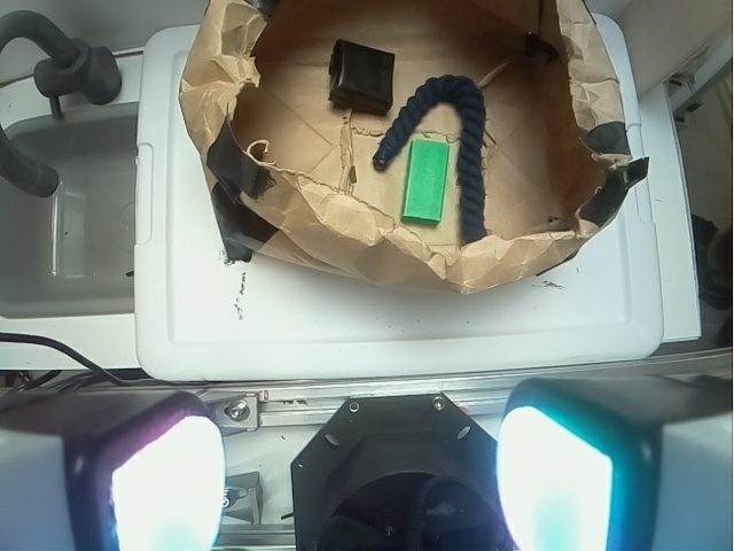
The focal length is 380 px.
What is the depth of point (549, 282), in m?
0.277
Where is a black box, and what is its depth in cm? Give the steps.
Position in the image: (364, 77)
Edge pixels: (329, 70), (392, 86)
Size in pixels = sqrt((392 - 329)^2 + (86 - 70)^2) = 65 px
Physical size ≈ 4.8 cm
Distance from the camera = focal length * physical size / size in pixels = 380 * 4.8 / 65 = 28.1 cm
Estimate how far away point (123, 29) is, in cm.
29.5
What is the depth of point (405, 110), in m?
0.283
